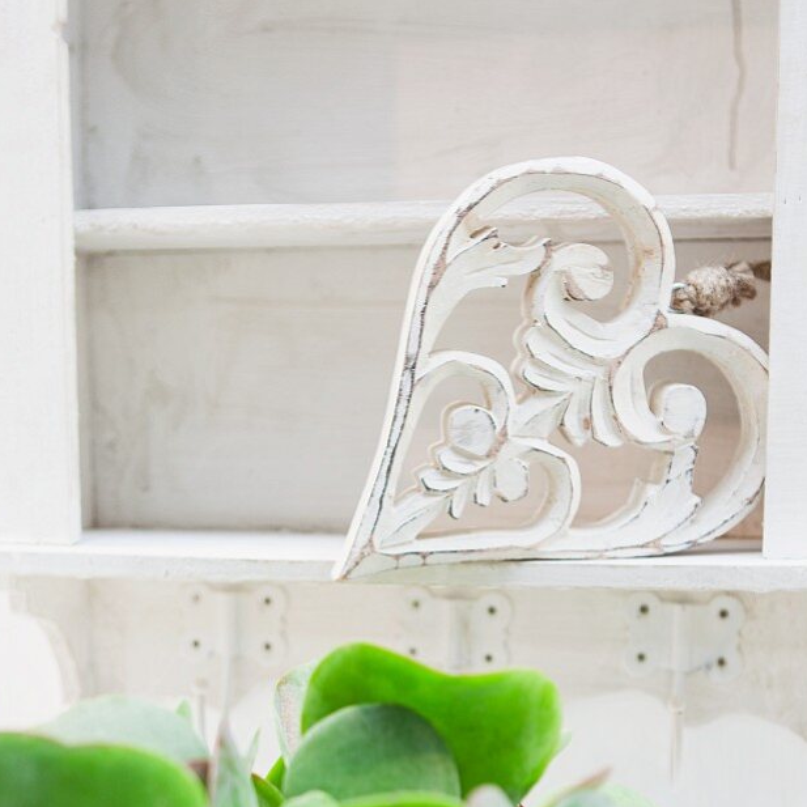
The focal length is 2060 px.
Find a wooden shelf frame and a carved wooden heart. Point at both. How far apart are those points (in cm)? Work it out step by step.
Wooden shelf frame: pixel (381, 221), depth ≈ 103.1 cm
Carved wooden heart: pixel (553, 393), depth ≈ 100.4 cm
Difference across the image ≈ 12.4 cm
Depth difference = 103.1 − 100.4 = 2.7 cm
Total distance = √(difference across the image² + depth difference²) = √(12.4² + 2.7²) = 12.7 cm
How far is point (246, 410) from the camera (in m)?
1.163
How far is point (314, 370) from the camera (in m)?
1.150
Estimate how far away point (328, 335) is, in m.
1.145
